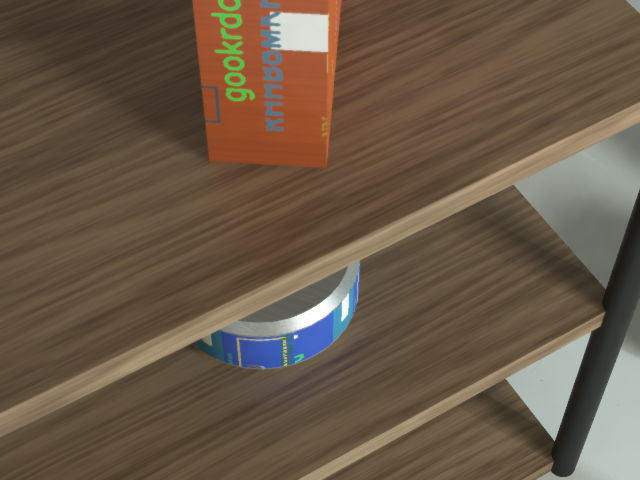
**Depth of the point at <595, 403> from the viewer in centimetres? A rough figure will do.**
62 cm

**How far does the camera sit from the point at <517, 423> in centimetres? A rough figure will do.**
69 cm

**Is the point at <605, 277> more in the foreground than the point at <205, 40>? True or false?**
false

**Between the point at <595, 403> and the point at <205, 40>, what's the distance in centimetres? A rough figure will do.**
33 cm

